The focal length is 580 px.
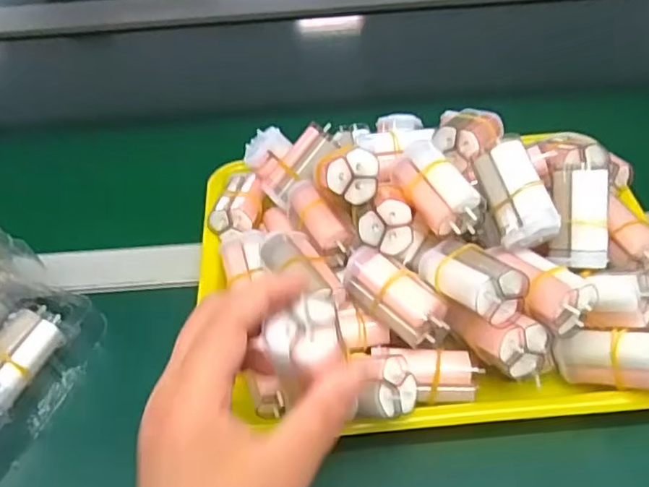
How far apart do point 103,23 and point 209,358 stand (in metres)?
1.56

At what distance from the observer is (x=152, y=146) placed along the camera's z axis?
188.1cm

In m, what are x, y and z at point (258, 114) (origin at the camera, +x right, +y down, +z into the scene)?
(-0.220, -0.428, 1.927)

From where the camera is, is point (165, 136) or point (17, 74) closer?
point (17, 74)

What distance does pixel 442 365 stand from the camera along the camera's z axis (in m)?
0.36

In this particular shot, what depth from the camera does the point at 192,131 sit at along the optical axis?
6.248 ft

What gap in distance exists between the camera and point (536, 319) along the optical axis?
336mm

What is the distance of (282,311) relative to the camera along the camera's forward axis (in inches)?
10.41

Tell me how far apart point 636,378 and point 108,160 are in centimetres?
177.4

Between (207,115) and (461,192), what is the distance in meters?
1.65

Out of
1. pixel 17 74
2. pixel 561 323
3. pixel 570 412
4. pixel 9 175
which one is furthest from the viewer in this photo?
pixel 9 175

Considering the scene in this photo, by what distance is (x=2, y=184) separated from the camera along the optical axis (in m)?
1.73

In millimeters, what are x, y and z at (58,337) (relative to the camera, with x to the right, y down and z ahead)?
(-185, 65, 404)

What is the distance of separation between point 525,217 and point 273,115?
1656 mm

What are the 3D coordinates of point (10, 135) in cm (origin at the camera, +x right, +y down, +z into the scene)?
(-89.4, -30.8, 165.3)

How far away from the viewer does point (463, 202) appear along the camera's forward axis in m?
0.35

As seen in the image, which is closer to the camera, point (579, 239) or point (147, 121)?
point (579, 239)

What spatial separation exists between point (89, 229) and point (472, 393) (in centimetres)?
179.0

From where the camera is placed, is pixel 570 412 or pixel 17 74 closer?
pixel 570 412

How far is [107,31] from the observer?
1595 mm

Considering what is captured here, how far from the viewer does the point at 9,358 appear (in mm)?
378

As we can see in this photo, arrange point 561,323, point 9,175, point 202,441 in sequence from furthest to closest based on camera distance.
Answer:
point 9,175 > point 561,323 > point 202,441

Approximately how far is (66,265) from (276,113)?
153.2 cm
